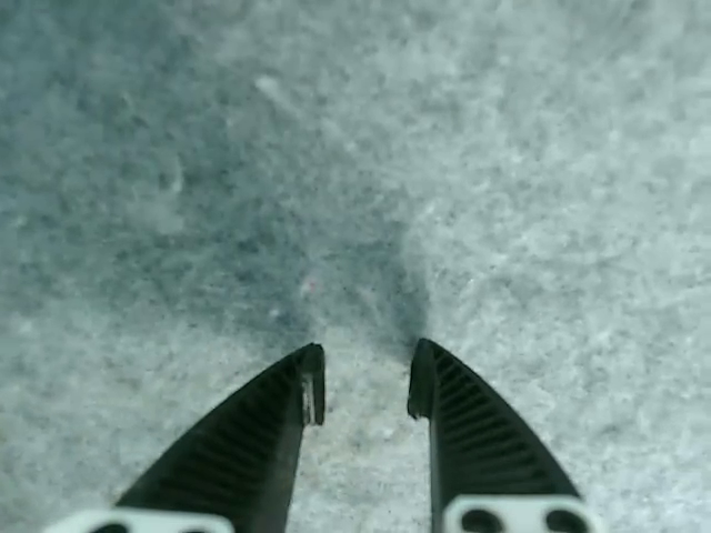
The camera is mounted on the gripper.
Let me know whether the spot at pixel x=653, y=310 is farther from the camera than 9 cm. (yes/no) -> Yes.
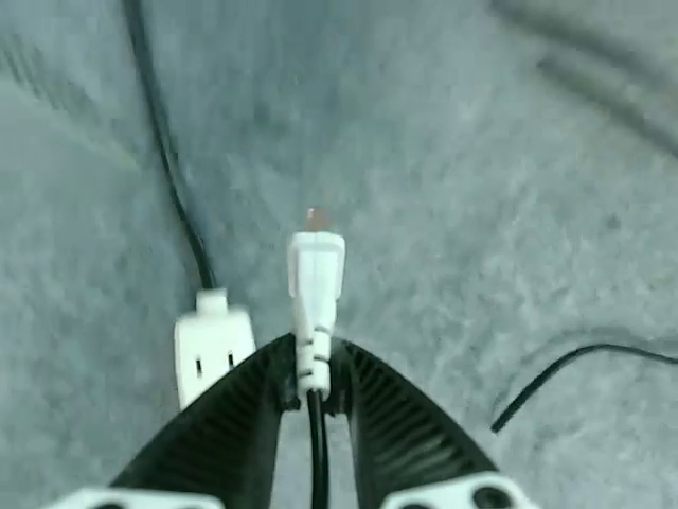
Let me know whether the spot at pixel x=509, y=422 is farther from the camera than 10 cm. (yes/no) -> Yes.
